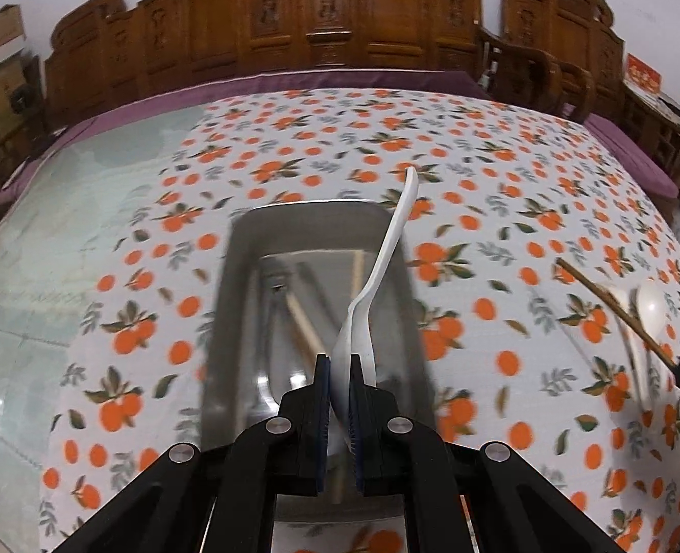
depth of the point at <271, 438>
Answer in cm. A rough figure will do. 7
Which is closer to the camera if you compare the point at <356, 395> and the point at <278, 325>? point at <356, 395>
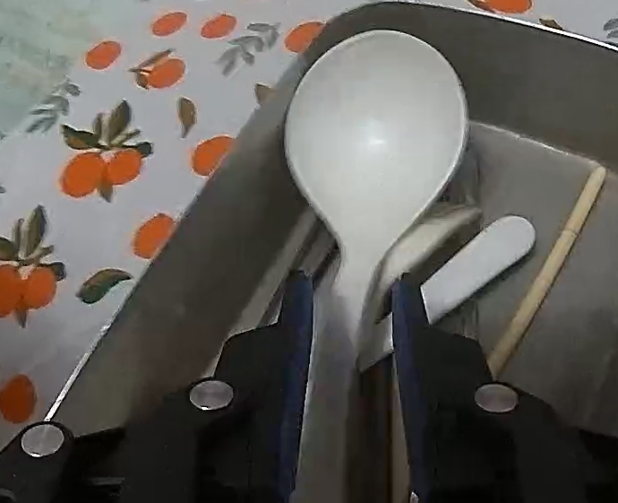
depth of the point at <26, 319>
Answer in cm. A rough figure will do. 21
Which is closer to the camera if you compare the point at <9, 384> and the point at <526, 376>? point at <526, 376>
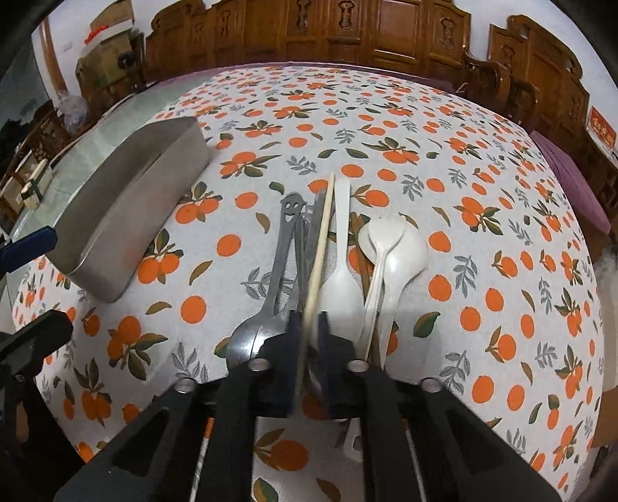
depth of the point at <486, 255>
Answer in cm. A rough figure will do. 16
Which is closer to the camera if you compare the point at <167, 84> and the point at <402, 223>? point at <402, 223>
